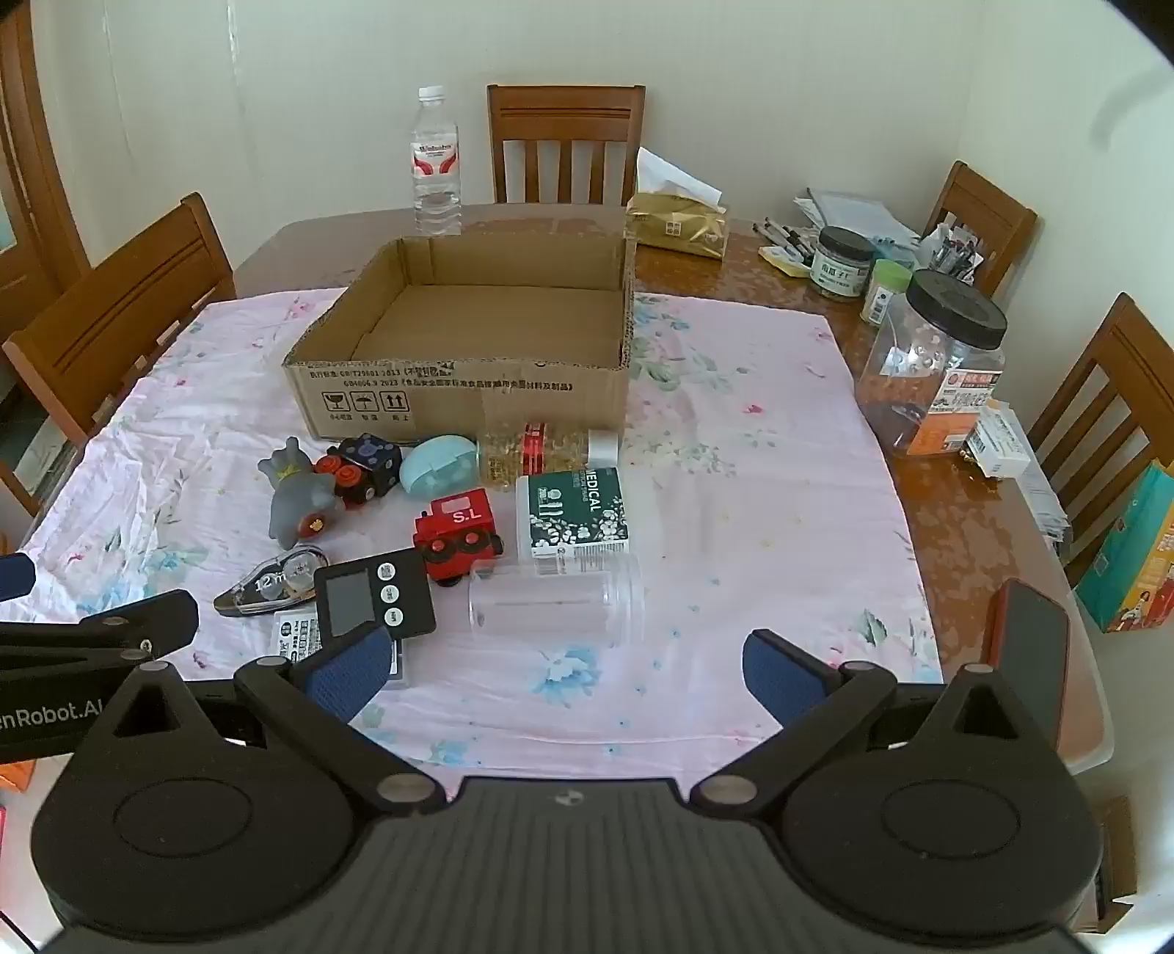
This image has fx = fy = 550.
Tell me the width of the red toy @ (458,534) in the real world.
=> about 1.9 inches
The cardboard box @ (454,332) is how far from the red toy @ (458,534)?
=> about 9.7 inches
